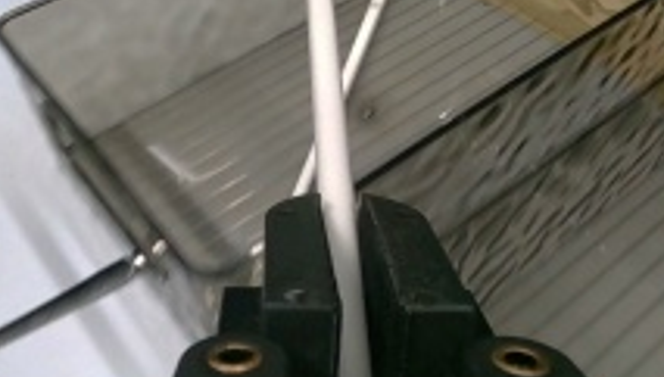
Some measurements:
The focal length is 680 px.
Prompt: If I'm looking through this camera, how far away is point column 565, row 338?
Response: About 25.1 centimeters

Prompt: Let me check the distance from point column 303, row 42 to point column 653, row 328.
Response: About 21.1 centimeters

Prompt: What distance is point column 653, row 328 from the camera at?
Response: About 25.3 centimeters

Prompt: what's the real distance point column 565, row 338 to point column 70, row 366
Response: About 18.1 centimeters

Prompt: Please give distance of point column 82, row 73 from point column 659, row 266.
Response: About 25.0 centimeters

